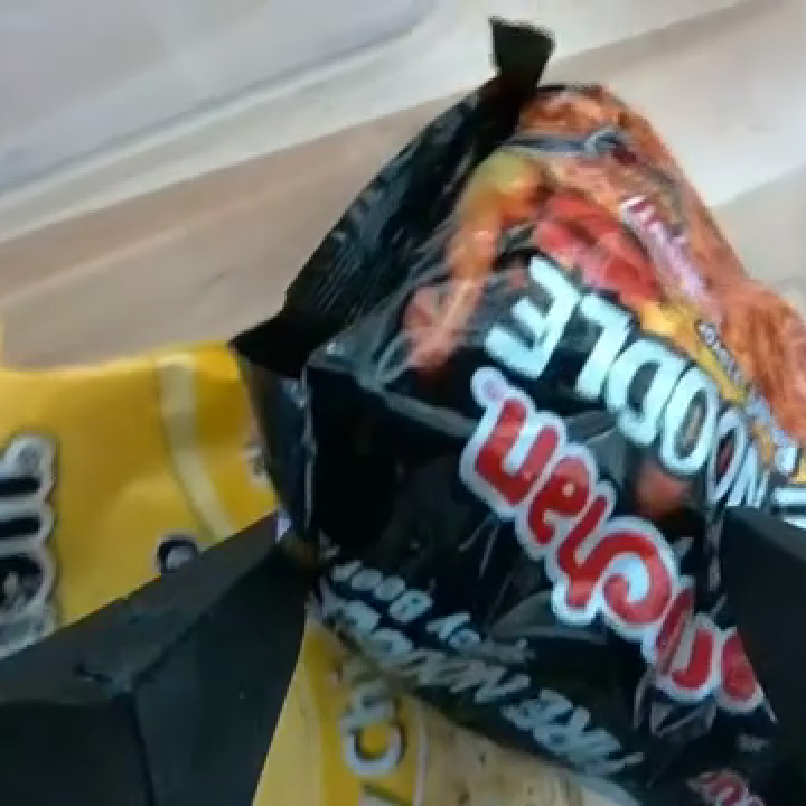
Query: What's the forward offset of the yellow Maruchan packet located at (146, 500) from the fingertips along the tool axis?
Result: roughly 0.2 inches
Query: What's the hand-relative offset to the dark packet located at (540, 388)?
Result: right 0.0 inches; up 1.1 inches; back 0.6 inches
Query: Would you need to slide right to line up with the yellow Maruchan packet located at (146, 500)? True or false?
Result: false
